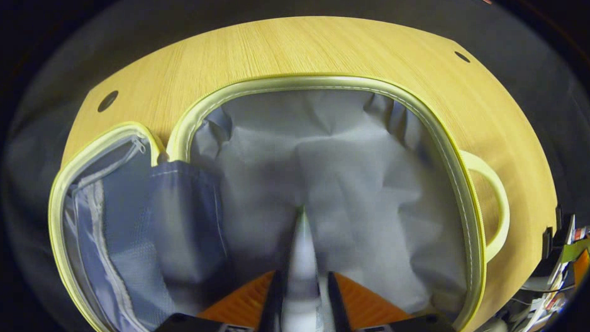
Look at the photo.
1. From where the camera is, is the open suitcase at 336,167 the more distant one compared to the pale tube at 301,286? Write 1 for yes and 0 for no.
1
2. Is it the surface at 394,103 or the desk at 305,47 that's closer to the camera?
the surface at 394,103
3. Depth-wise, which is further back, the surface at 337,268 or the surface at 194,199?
the surface at 337,268
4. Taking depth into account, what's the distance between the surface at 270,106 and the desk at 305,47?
approx. 19.8 cm
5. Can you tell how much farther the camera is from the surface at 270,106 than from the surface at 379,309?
approx. 10.9 cm
